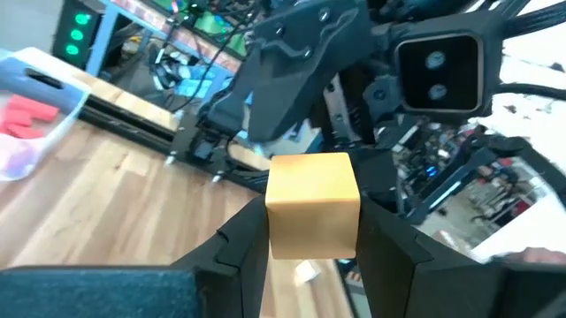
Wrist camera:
The range from the camera to the cube at pixel [311, 205] is 0.096 meters.
Of the spot at [260, 170] and the spot at [412, 258], the lower depth value goes to the spot at [412, 258].
Seen from the camera, the spot at [485, 49] lies at a depth of 0.142 meters.
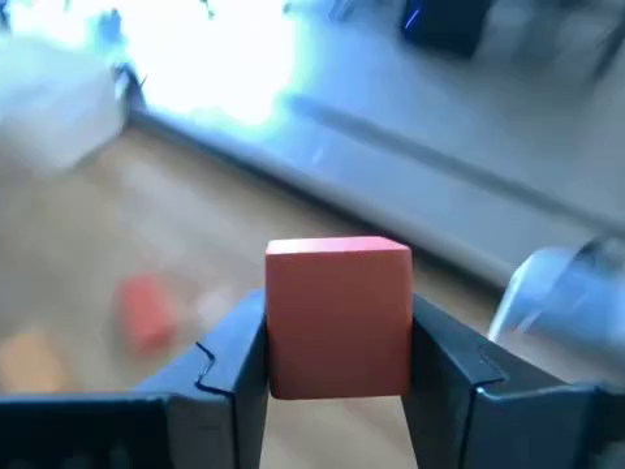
The range from the camera to the spot at [623, 378] is 0.313 meters.
Of the small red wooden cube at pixel [336, 318] and the spot at [13, 34], the lower depth value goes to the small red wooden cube at pixel [336, 318].
Seen from the camera, the spot at [319, 250] lies at a depth of 0.086 meters.
